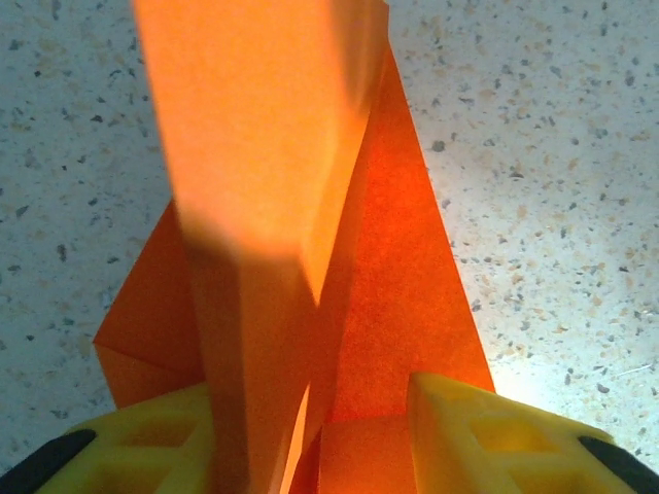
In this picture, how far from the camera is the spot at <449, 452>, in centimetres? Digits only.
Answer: 6.4
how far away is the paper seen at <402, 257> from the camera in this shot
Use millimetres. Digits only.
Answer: 110
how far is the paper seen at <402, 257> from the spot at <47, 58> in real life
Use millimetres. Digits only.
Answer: 106
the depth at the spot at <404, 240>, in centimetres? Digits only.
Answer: 11.0
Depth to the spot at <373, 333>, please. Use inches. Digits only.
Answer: 4.3
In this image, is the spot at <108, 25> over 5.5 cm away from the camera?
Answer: Yes
